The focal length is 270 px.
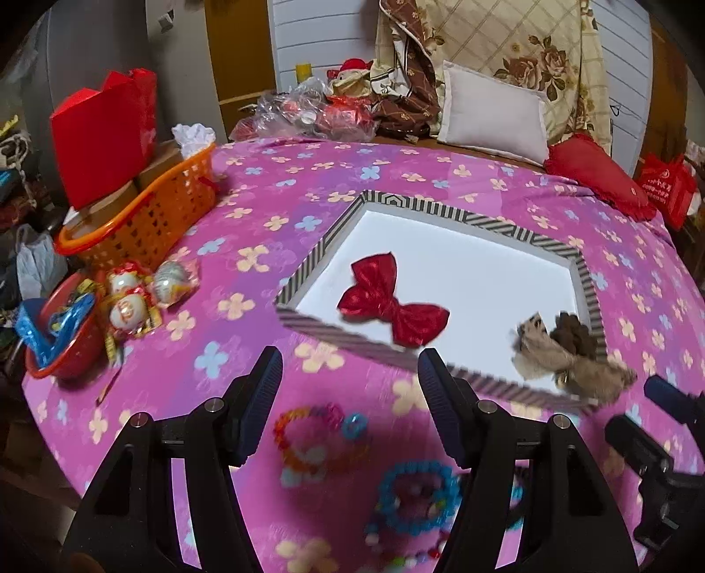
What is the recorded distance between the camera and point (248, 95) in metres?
0.967

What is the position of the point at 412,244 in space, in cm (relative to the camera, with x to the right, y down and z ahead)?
(8.0, -5.5, 33.5)

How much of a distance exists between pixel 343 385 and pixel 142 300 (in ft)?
0.841

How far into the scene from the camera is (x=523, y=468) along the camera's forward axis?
0.149 m

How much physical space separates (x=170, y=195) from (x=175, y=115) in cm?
127.8

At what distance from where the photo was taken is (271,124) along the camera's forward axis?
2.198 ft

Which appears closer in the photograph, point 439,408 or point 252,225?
point 439,408

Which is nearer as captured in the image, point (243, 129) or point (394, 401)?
point (394, 401)

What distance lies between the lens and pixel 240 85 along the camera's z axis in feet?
3.041

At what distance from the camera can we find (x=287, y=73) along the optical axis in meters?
0.878

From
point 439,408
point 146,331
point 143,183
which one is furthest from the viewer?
point 143,183

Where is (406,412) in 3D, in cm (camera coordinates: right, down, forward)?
(4.6, 10.0, 20.0)

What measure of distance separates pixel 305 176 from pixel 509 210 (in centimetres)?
39.0

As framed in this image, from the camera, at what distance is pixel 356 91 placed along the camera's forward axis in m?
0.789

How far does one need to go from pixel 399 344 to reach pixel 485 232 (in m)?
0.213

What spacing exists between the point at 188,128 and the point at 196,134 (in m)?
0.040

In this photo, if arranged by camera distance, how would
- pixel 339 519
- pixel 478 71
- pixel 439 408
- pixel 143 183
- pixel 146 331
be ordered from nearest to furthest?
1. pixel 439 408
2. pixel 339 519
3. pixel 146 331
4. pixel 143 183
5. pixel 478 71

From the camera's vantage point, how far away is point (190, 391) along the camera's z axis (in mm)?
215

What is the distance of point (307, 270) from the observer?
0.918 ft

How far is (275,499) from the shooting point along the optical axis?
15.3 centimetres

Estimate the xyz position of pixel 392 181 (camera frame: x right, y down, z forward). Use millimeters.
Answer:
(81, -198, 472)

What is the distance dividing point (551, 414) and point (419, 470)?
0.135 metres

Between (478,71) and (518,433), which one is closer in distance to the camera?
(518,433)
